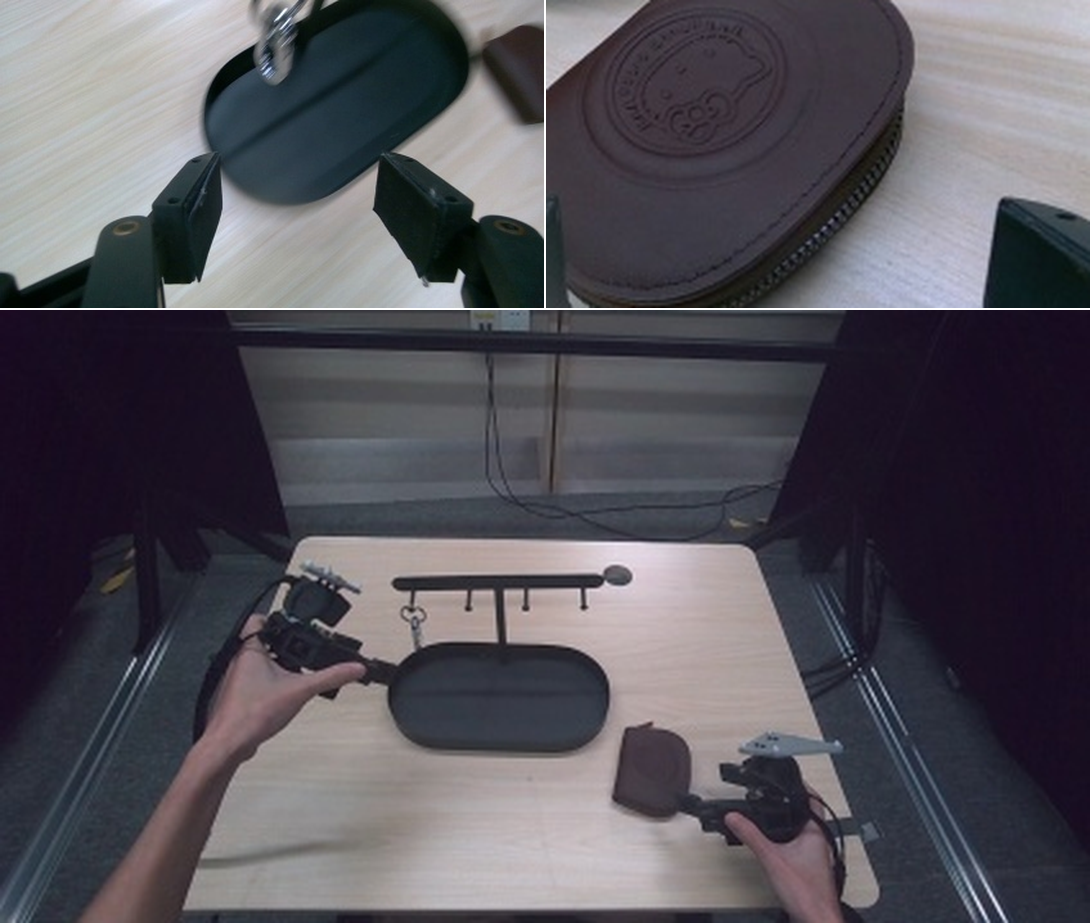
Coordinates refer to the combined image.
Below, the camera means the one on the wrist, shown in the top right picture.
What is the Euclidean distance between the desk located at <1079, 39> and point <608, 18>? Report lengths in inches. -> ~6.0 inches
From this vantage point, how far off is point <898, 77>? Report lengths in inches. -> ~5.5 inches
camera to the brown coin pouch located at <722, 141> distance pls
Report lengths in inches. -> ~5.2 inches
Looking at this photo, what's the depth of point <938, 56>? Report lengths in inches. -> ~6.9 inches
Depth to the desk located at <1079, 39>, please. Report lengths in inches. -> ~6.8 inches
